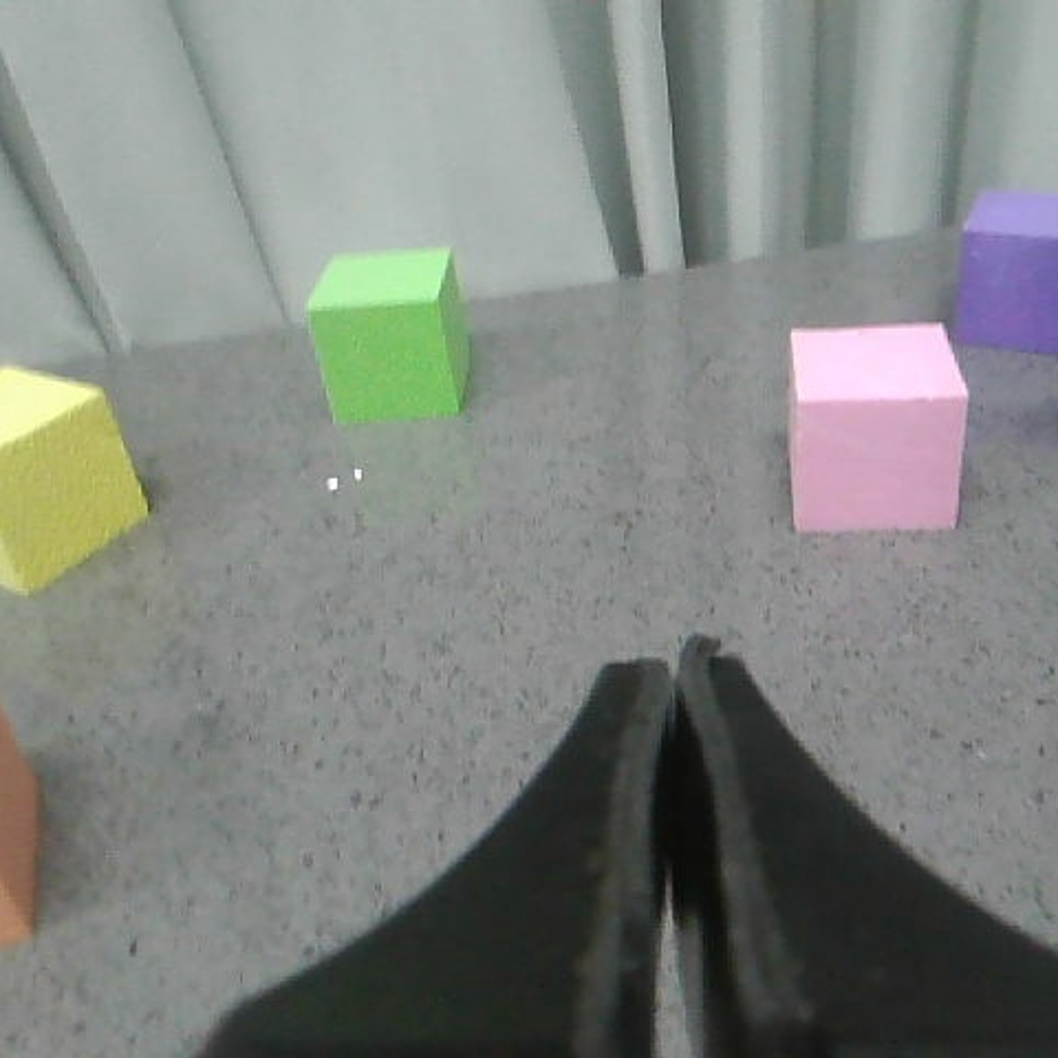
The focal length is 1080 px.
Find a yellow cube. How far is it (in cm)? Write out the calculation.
Position in the image: (54, 490)
Opposite edges: (55, 378), (55, 578)
Size in the image = 578 − 378 = 200 px
Physical size ≈ 8.1 cm
Depth = focal length × physical size / size in the image = 1080 × 8.1 / 200 = 43.7 cm
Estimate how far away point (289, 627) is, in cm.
40.1
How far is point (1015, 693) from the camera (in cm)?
34.9
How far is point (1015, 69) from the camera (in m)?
0.680
